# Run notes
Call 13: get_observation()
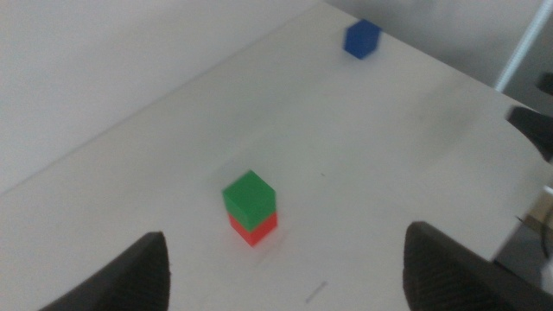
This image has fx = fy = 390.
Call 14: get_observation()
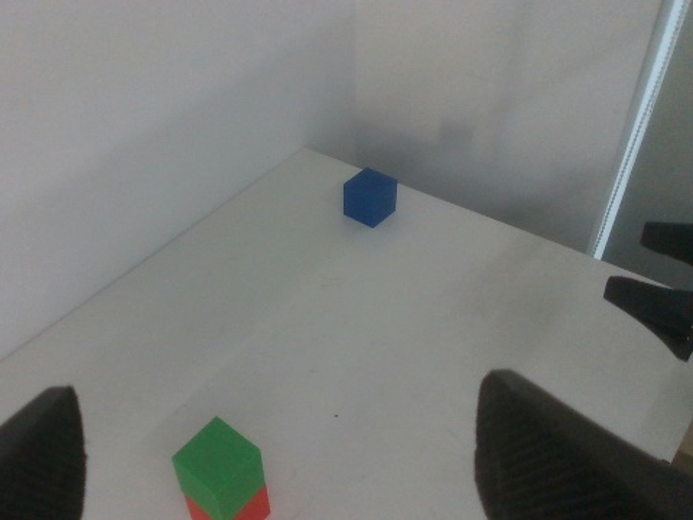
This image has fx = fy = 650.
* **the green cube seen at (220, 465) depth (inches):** 19.7
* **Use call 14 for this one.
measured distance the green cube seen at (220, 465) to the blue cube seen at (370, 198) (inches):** 17.6
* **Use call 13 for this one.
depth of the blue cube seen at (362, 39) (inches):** 30.0
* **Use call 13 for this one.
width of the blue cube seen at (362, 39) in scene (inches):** 2.7
